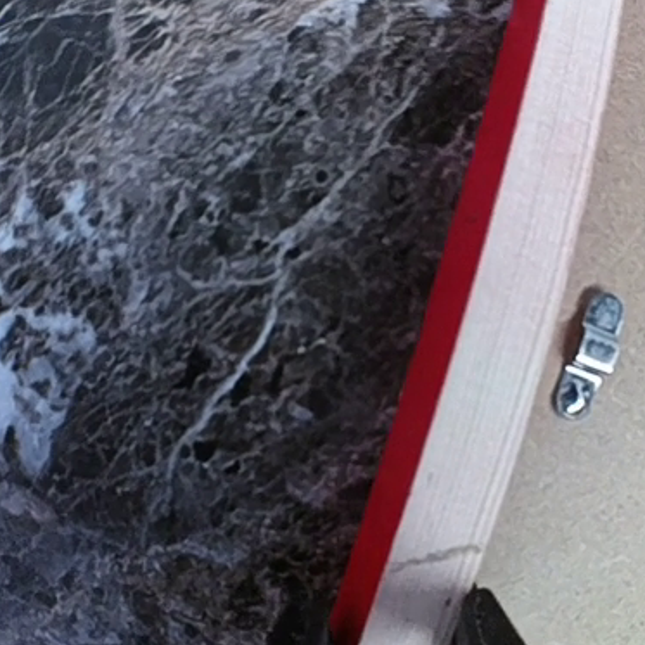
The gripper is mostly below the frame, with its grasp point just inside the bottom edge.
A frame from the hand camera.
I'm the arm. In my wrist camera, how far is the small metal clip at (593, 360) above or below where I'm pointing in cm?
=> 3.5 centimeters up
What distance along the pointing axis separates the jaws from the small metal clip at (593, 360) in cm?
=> roughly 2.7 centimeters
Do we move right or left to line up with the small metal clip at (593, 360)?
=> right
